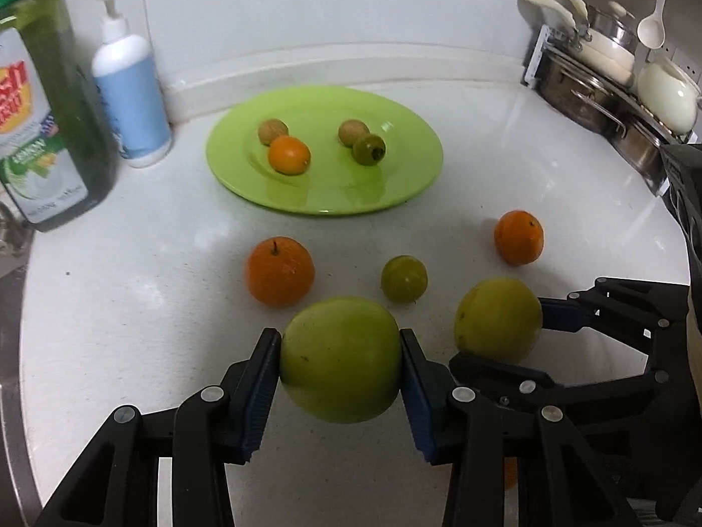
The width of the green fruit @ x=341, y=350 is 4.2 centimeters.
The distance from the camera to the green fruit @ x=341, y=350 is 9.6 centimeters.
